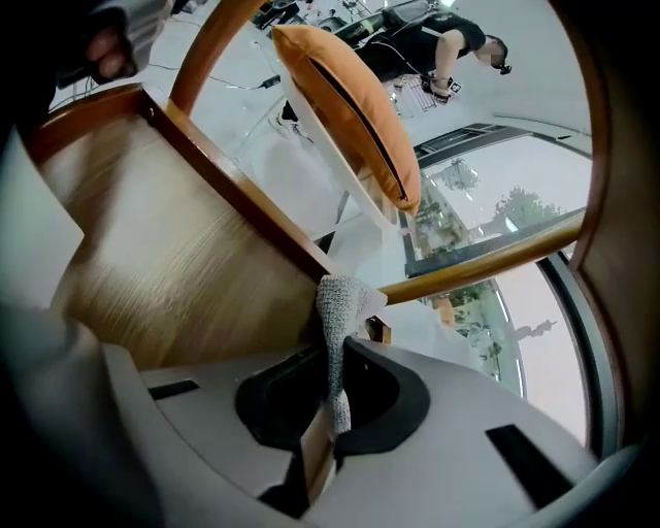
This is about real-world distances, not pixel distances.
pixel (390, 176) → pixel (251, 309) length: 39.8cm
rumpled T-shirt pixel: Not in the image
distance camera to the grey knitted cloth: 10.0cm
pixel (216, 254) range from camera: 7.0cm
